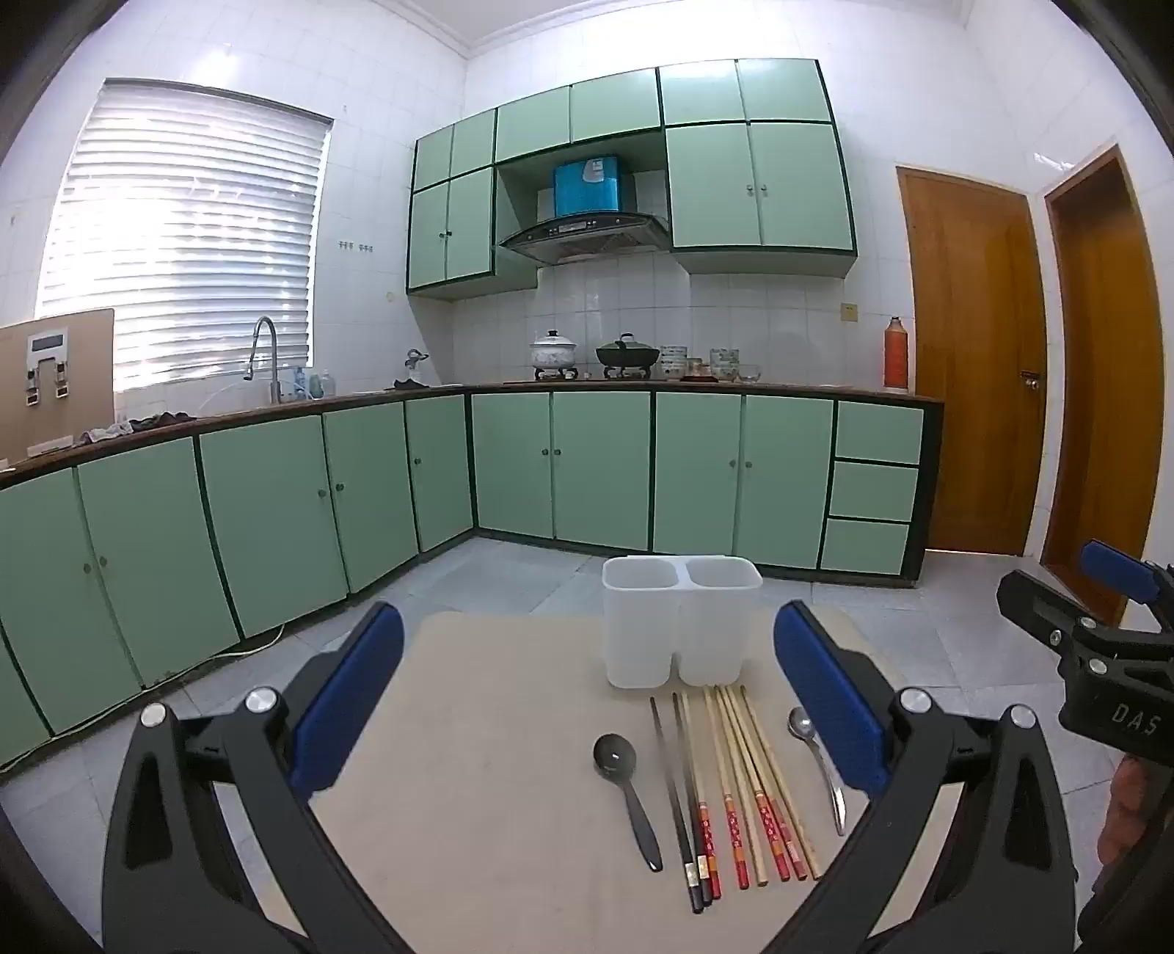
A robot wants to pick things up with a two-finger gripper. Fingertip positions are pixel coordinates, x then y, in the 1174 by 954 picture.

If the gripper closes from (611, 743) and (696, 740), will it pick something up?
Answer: No

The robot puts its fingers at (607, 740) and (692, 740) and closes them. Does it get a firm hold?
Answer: No

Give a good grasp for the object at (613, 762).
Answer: [[581, 758], [648, 758]]

